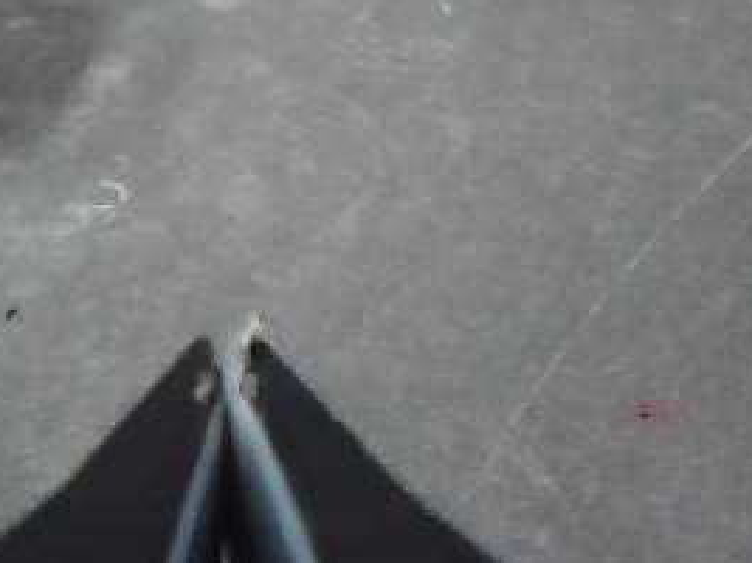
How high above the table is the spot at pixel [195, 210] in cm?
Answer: Roughly 0.0 cm
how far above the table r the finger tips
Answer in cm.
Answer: Roughly 12.2 cm
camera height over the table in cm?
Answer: Roughly 21.6 cm
